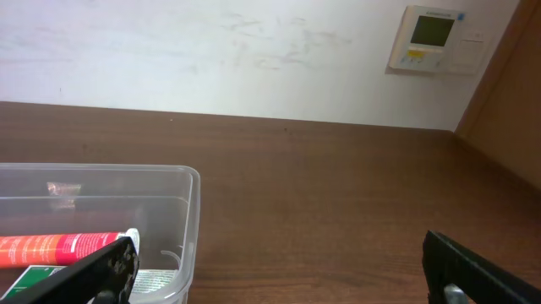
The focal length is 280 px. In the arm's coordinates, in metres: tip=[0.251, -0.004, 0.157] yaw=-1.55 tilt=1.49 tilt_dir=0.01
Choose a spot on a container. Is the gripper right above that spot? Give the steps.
Container: pixel (61, 198)
Where the gripper would land: below the picture
Offset right in the picture: about -0.190 m
Offset up in the picture: about 0.140 m
Picture right, in the arm's axes = (cos(yaw), sin(yaw)) = (cos(-1.55), sin(-1.55)) = (0.021, -1.000)
Picture up, in the arm's axes = (-sin(yaw), cos(yaw)) = (1.000, 0.021)
Move = offset right * picture right + offset up * picture up = -0.190 * (0.021, -1.000) + 0.140 * (1.000, 0.021) = (0.136, 0.193) m
Target = tip + move = (0.251, -0.004) + (0.136, 0.193) = (0.387, 0.189) m
Length of the move = sqrt(0.136^2 + 0.193^2) = 0.236 m
Lined up (within 0.02 m)? 0.236 >= 0.02, so no
